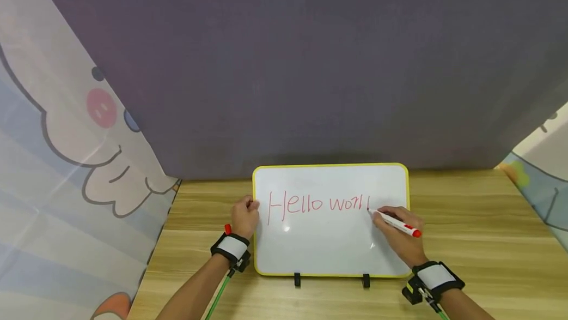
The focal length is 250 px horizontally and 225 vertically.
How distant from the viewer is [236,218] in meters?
0.507

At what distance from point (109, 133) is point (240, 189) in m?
0.396

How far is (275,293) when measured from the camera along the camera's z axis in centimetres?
55.1

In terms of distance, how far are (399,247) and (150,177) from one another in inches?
23.75

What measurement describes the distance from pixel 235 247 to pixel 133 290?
12.61 inches

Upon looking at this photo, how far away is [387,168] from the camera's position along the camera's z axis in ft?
1.848

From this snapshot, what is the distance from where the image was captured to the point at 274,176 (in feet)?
1.880

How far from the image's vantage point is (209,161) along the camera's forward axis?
68.5cm

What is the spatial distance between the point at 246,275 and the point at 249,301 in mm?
61

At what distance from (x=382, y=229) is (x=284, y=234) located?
0.688 feet

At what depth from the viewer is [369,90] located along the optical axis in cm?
62.4

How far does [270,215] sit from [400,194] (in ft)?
0.977

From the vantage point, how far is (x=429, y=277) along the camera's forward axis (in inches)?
16.53

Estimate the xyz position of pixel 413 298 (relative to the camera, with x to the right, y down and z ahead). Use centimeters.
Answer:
(24.0, 28.4, 45.8)

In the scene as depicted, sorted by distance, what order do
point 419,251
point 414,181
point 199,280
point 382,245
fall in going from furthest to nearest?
1. point 414,181
2. point 382,245
3. point 419,251
4. point 199,280

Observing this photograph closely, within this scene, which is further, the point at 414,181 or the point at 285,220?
the point at 414,181

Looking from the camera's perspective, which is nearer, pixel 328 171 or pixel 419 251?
pixel 419 251

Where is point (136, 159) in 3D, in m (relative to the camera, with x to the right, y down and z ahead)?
(-0.356, -0.002, 0.574)

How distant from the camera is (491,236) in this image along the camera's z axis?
2.048 feet

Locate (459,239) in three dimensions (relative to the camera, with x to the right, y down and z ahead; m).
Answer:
(0.422, 0.213, 0.607)

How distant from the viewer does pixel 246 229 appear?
49.6 cm

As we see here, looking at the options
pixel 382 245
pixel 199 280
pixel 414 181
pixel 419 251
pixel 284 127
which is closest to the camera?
pixel 199 280

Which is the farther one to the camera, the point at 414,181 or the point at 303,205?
the point at 414,181
